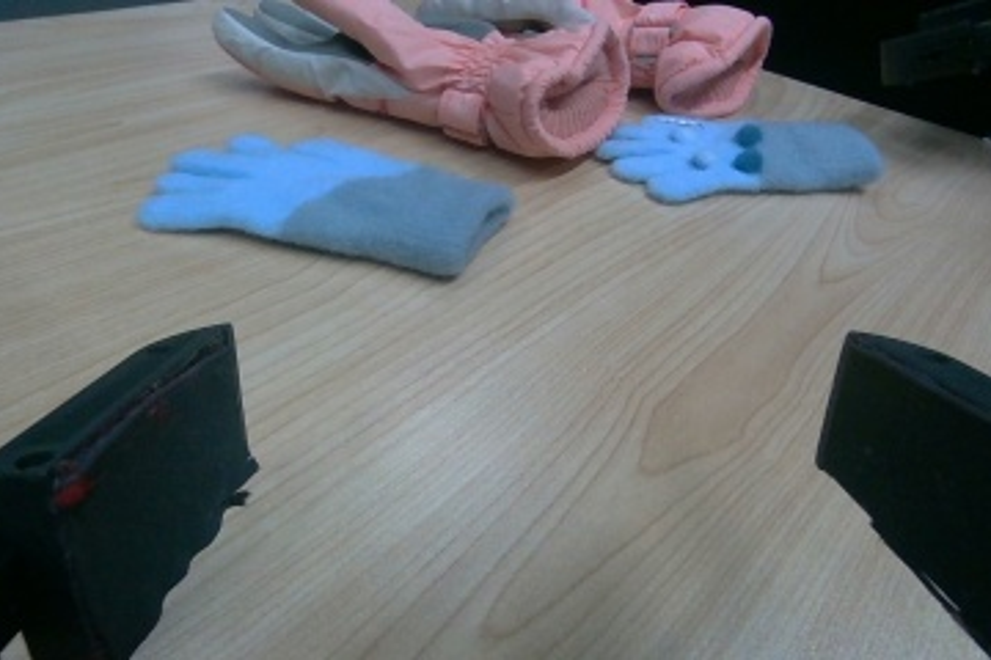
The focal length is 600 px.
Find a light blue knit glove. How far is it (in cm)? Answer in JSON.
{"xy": [689, 158], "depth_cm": 28.5}
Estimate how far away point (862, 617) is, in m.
0.128
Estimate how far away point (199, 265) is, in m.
0.204
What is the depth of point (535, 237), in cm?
23.5
